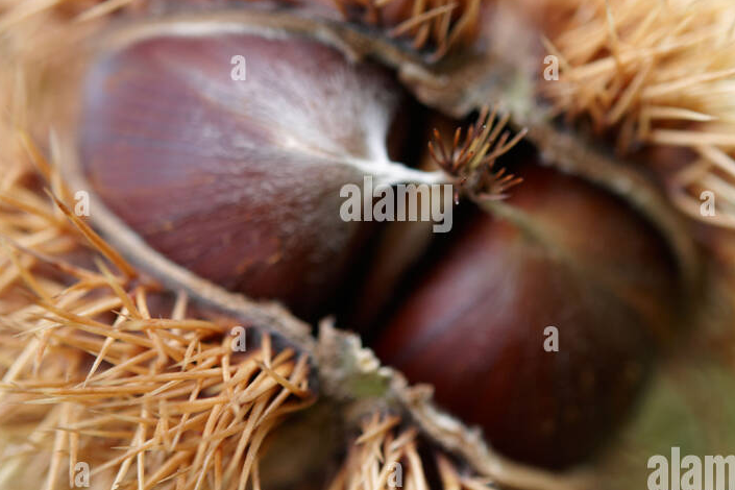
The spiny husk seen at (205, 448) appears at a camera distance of 0.12 metres.
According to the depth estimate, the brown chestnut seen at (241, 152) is 0.12 metres from the camera.
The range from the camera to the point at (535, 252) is 0.13 metres.
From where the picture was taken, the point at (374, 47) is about 0.13 metres away.
